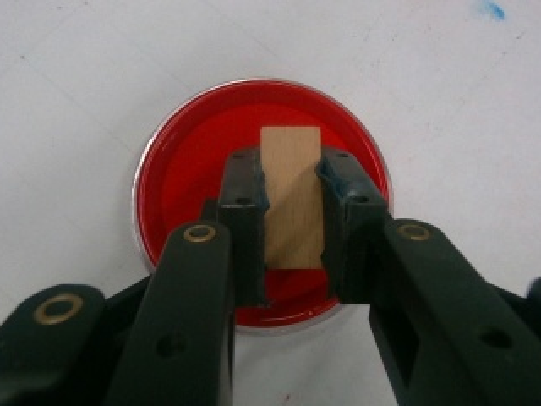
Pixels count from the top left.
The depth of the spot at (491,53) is 0.141 m.
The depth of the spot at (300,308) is 0.104 m.
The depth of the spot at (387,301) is 0.077 m.
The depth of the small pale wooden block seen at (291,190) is 0.100 m.
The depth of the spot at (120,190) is 0.122 m.
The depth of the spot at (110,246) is 0.118 m.
